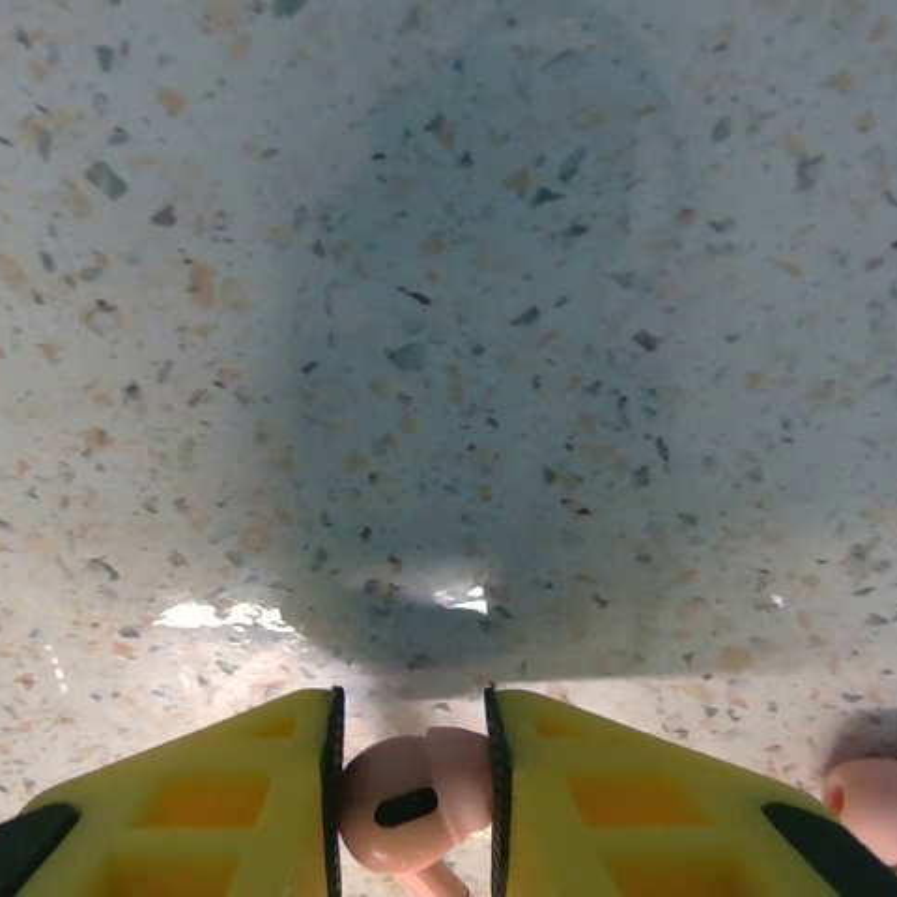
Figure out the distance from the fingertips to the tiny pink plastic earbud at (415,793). Around 0.9cm, I'd say.
